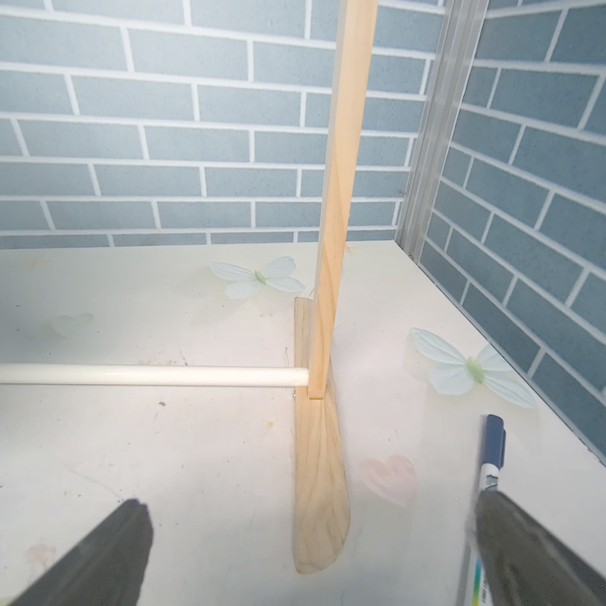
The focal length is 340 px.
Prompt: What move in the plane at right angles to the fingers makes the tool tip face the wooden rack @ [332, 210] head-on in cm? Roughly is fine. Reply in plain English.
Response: Lining the jaws up with the wooden rack @ [332, 210] requires a translation of 1 cm right and 5 cm up.

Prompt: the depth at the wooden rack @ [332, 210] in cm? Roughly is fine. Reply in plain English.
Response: The camera depth at the wooden rack @ [332, 210] is 18 cm.

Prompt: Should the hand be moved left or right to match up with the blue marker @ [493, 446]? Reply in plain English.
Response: The blue marker @ [493, 446] lies to the gripper's right.

